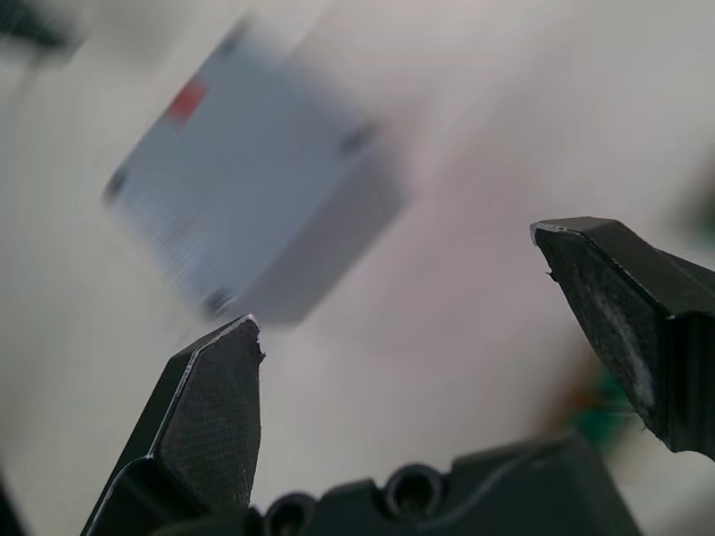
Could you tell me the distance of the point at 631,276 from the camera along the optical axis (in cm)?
6.7

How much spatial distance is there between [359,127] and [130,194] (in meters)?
0.08

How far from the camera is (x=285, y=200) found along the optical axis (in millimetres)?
131

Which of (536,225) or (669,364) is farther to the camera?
(536,225)

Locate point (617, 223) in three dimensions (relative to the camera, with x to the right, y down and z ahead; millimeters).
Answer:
(47, -8, 79)

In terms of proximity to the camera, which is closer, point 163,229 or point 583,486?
point 583,486

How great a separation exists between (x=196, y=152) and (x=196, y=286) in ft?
0.14

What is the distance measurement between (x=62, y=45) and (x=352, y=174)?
19.1cm

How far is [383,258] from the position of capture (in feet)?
0.58

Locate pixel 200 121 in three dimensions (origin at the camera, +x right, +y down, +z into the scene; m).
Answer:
(-0.051, -0.047, 0.140)

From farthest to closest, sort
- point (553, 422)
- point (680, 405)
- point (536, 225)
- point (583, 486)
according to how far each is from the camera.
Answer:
point (553, 422) → point (536, 225) → point (680, 405) → point (583, 486)

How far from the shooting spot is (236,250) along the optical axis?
0.434 feet

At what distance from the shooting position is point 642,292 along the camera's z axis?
0.212ft

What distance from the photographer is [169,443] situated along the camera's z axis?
6.5cm

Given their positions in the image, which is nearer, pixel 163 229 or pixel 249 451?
pixel 249 451

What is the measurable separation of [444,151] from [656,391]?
5.36 inches

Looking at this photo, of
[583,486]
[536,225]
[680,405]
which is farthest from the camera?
[536,225]

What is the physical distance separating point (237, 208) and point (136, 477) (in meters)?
0.09

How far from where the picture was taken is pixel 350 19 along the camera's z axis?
20.5cm

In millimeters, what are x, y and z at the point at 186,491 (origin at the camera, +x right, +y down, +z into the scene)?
(-26, 34, 65)

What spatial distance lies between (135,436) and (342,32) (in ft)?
0.64

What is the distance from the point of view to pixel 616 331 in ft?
0.24

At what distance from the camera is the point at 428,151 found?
0.606 feet
